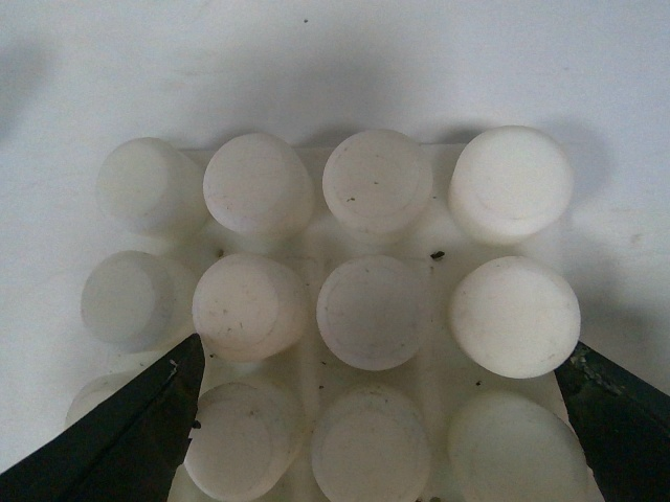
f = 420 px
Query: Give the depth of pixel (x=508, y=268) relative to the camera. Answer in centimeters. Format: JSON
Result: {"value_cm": 8.4}
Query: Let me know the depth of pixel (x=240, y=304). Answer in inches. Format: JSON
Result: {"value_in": 3.7}
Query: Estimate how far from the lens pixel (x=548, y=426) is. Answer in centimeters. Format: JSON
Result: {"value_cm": 8.2}
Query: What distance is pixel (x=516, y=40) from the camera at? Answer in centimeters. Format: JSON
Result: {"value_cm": 11.7}
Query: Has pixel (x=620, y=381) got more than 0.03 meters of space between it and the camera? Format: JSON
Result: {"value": true}
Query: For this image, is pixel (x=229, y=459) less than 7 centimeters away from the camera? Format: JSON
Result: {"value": false}
